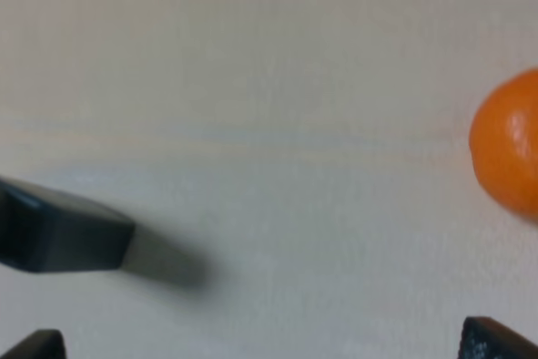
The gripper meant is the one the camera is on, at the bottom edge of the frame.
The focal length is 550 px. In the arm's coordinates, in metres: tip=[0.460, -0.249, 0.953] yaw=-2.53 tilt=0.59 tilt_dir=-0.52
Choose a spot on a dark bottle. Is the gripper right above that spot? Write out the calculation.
Dark bottle: at (33, 228)
Where the gripper would land: (338, 316)
Error right in the image ≈ -0.130 m
Error up in the image ≈ 0.044 m
Image right, in the arm's axes = (cos(yaw), sin(yaw)) = (cos(-2.53), sin(-2.53)) = (-0.819, -0.574)
Image up, in the arm's axes = (-sin(yaw), cos(yaw)) = (0.574, -0.819)
Move = error right · image right + error up · image up = -0.130 · (-0.819, -0.574) + 0.044 · (0.574, -0.819) = (0.132, 0.039) m
New position = tip + move = (0.460, -0.249) + (0.132, 0.039) = (0.592, -0.210) m
Distance to move = √(0.132² + 0.039²) = 0.138 m
Lined up (within 0.02 m)? 0.138 ≥ 0.02, so no
